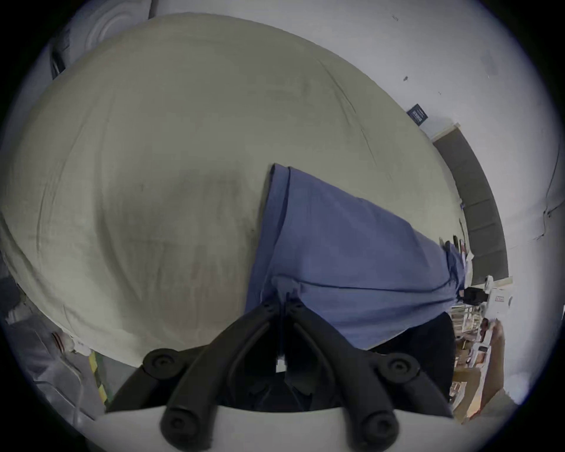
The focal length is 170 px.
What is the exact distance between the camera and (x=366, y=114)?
277 millimetres

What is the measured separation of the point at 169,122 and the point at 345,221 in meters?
0.19

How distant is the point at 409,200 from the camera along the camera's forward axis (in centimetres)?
25.0

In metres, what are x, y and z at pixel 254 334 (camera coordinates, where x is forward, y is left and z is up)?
(0.066, 0.013, -0.050)

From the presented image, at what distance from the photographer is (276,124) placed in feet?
0.51

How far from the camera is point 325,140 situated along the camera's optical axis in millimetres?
180

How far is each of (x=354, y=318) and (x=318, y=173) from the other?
15.7 cm

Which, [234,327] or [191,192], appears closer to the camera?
[234,327]

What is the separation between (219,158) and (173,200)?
4.9 centimetres

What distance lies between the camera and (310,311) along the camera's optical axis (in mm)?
84

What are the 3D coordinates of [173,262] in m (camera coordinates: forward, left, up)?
(0.093, 0.072, -0.024)

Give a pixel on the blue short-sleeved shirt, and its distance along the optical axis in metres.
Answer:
[345,259], 0.153 metres

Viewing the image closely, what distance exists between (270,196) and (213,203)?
1.81 inches

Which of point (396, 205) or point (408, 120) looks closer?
point (396, 205)

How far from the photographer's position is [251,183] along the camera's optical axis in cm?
12.8

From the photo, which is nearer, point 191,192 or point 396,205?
point 191,192

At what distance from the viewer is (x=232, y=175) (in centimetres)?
12.3

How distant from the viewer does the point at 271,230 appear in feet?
0.42
